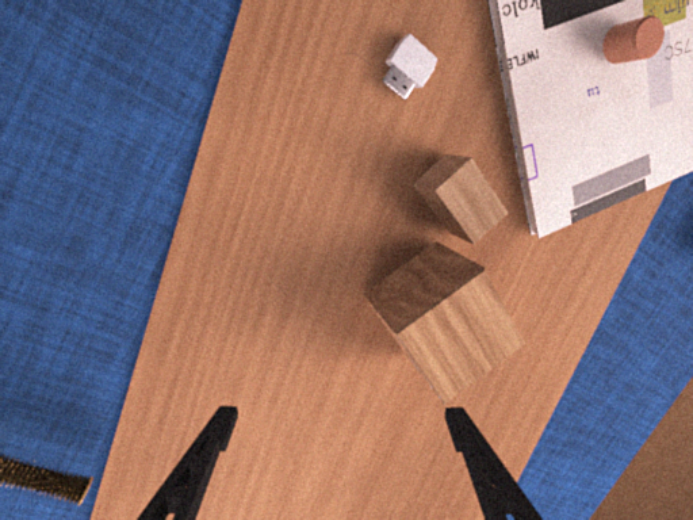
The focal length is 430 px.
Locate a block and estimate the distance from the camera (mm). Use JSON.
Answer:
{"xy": [460, 198], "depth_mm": 239}

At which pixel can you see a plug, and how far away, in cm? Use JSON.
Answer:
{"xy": [408, 67], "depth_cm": 23.3}

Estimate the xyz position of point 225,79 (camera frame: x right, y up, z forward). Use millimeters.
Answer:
(-63, 93, 220)

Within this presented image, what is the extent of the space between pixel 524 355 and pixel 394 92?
0.709 feet

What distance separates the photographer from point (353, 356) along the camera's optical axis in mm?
287

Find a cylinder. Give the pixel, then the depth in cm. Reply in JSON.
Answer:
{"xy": [634, 39], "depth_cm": 23.8}

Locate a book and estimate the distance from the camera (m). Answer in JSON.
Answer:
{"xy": [592, 104], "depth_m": 0.268}

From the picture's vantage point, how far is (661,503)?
197.7 centimetres

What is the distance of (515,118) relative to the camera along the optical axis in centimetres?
26.3

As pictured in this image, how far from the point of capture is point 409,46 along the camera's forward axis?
230 millimetres

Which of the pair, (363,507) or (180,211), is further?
(363,507)

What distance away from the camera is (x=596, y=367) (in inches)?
13.82

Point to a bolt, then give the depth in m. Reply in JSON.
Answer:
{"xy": [43, 480], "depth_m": 0.235}

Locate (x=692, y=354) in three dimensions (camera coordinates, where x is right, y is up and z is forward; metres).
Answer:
(0.305, -0.083, 0.376)

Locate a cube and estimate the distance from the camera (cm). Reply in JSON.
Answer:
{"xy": [445, 318], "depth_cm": 22.6}

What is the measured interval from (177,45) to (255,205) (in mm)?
88

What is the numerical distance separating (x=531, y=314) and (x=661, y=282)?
0.399 ft

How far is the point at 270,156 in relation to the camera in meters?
0.237

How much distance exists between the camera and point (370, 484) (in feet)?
1.056

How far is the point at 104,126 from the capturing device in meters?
0.215

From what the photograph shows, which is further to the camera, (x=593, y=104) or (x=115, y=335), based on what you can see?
(x=593, y=104)

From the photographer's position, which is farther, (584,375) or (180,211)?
(584,375)

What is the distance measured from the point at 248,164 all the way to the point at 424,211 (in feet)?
0.365
